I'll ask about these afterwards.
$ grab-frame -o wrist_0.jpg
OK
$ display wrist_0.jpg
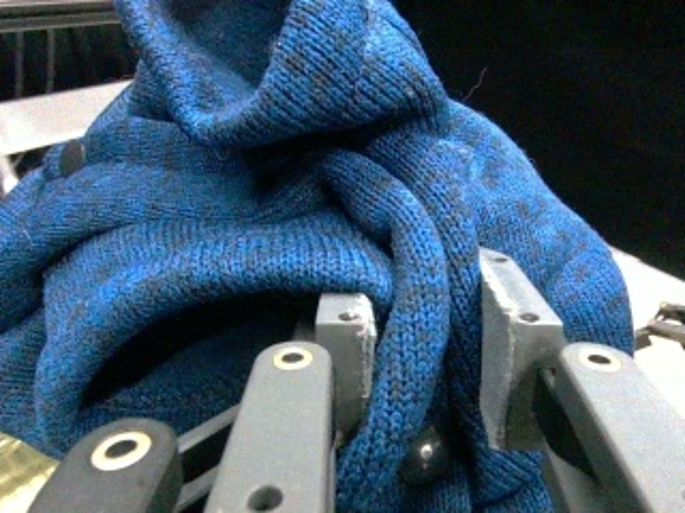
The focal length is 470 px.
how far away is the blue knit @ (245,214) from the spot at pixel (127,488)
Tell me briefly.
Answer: That's roughly 58 millimetres.
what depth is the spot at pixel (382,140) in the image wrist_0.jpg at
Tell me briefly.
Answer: Around 95 millimetres.
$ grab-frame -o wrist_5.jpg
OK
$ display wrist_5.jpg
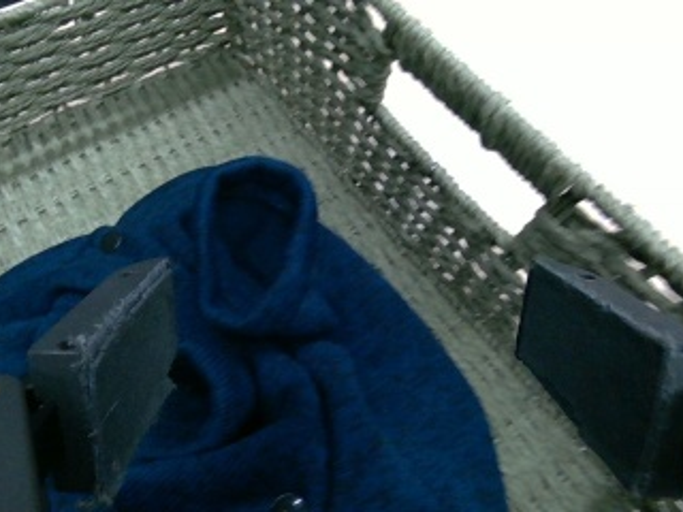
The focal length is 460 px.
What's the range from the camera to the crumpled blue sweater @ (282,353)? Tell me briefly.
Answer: 166 millimetres.
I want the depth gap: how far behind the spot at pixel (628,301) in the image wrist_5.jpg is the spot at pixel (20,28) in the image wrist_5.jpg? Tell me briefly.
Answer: by 139 millimetres
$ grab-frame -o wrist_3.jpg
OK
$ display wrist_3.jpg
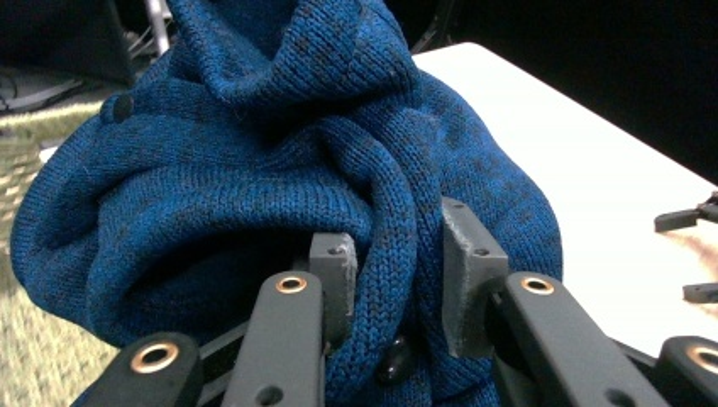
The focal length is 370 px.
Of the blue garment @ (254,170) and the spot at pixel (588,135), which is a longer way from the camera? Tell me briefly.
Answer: The spot at pixel (588,135) sits farther back.
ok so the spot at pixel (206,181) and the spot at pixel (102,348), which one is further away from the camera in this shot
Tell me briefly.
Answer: Farther: the spot at pixel (102,348)
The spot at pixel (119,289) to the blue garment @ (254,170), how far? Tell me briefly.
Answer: My estimate is 43 millimetres.
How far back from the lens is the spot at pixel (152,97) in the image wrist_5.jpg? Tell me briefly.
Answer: Approximately 279 millimetres.
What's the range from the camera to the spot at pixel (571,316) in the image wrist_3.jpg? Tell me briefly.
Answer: It's 64 millimetres away.
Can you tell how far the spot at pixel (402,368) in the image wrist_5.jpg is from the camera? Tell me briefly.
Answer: 201 millimetres.
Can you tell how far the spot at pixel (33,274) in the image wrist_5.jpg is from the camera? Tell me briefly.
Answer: 200 millimetres or so.
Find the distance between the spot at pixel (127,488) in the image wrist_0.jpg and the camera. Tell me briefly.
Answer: 52 millimetres.
